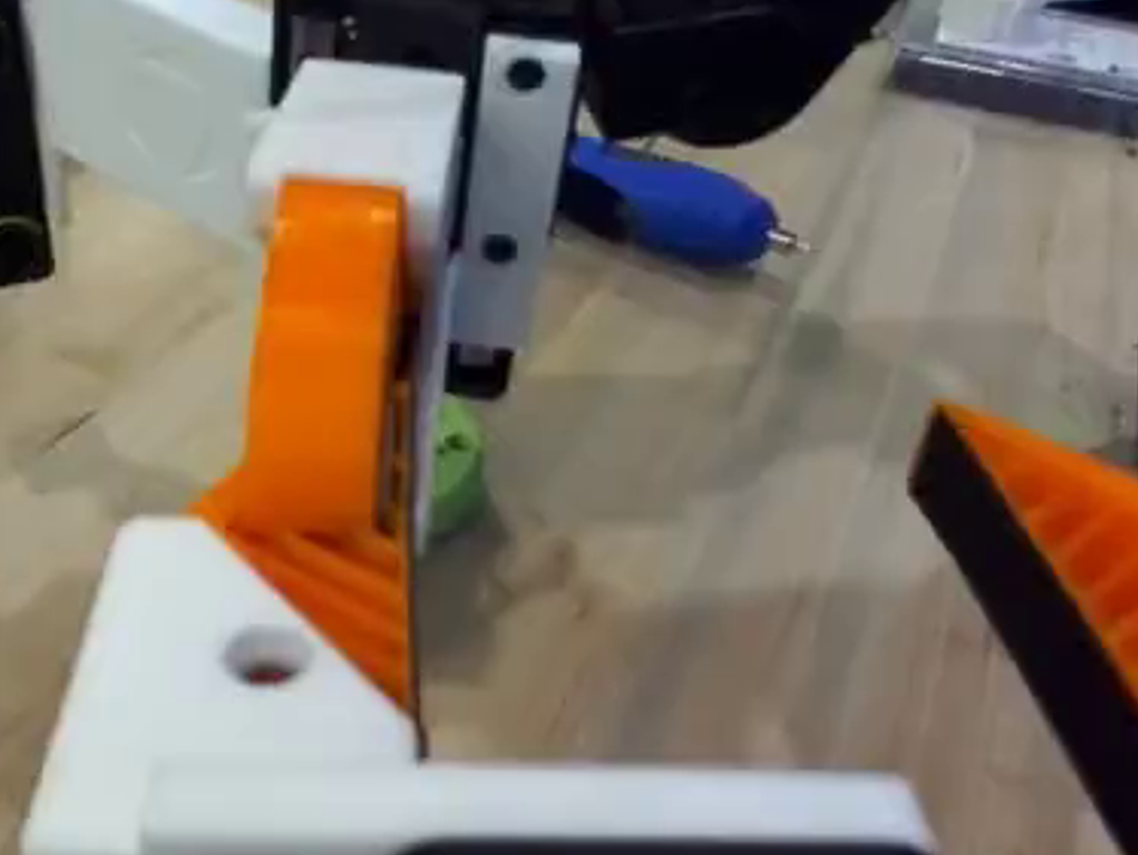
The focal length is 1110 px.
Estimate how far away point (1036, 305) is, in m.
0.566
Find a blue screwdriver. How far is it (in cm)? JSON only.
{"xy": [640, 199], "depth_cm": 56.2}
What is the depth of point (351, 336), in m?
0.145
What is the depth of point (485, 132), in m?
0.223
